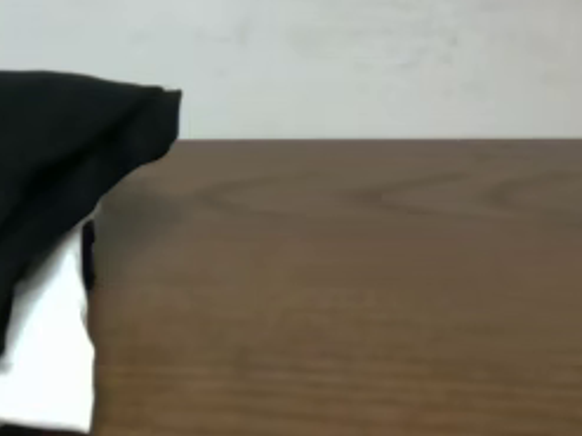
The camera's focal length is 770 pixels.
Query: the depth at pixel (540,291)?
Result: Around 46.5 centimeters.
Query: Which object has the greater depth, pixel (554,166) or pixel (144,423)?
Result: Pixel (554,166) is farther.
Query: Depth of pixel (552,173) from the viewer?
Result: Pixel (552,173) sits about 61.6 centimeters away.
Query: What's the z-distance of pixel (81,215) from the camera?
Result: 34.0 centimeters, roughly.
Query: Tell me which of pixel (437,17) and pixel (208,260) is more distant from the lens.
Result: Pixel (437,17) is the farther one.
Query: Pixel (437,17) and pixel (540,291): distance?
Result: It's about 24.4 centimeters.
